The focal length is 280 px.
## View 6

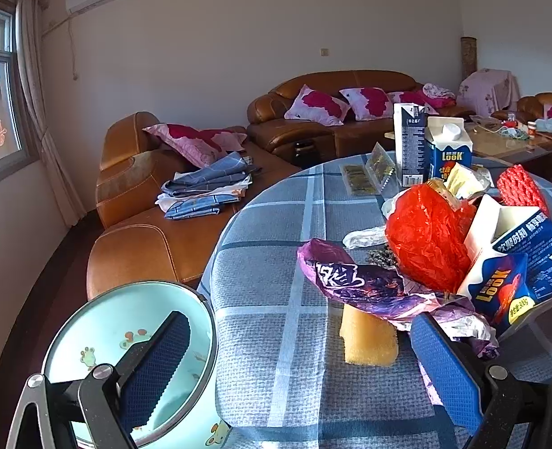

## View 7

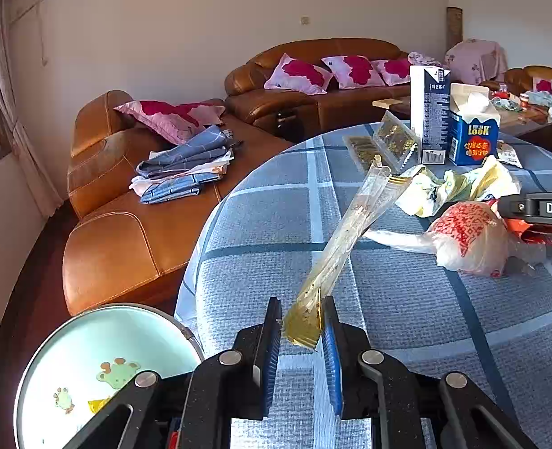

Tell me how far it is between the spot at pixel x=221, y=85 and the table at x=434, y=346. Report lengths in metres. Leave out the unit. 2.67
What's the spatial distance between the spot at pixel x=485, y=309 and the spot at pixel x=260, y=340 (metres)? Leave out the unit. 0.16
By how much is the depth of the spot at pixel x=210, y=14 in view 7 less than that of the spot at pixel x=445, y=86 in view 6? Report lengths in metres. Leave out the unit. 1.12
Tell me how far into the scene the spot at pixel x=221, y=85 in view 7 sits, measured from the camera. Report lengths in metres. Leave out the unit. 2.34
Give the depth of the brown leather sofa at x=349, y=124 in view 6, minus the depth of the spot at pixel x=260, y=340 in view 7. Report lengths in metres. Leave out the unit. 2.01
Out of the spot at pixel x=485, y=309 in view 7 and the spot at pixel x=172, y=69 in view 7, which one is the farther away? spot at pixel x=172, y=69 in view 7
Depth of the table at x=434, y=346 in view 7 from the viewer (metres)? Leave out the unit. 0.13
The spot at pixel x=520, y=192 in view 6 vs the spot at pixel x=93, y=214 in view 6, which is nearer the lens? spot at pixel x=520, y=192 in view 6
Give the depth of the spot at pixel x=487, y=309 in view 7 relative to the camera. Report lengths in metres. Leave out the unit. 0.14
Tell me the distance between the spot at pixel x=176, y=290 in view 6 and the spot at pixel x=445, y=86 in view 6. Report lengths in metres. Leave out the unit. 4.25
